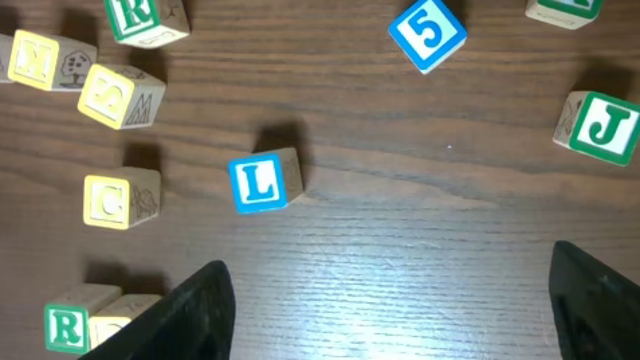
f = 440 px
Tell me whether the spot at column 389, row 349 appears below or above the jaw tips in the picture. Below
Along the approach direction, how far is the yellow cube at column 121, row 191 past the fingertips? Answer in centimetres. 14.2 centimetres
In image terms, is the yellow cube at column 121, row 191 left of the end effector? Yep
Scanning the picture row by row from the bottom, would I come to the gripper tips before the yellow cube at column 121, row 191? Yep
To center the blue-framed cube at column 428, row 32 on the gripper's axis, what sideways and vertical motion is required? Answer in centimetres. Right by 2.4 centimetres, up by 2.4 centimetres
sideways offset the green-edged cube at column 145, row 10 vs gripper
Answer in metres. Left by 0.131 metres
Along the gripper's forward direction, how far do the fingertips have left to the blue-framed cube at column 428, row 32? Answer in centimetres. 14.8 centimetres
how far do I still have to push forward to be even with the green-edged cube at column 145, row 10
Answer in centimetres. 17.4 centimetres
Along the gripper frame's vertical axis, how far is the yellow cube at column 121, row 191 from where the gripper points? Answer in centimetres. Down by 6.7 centimetres
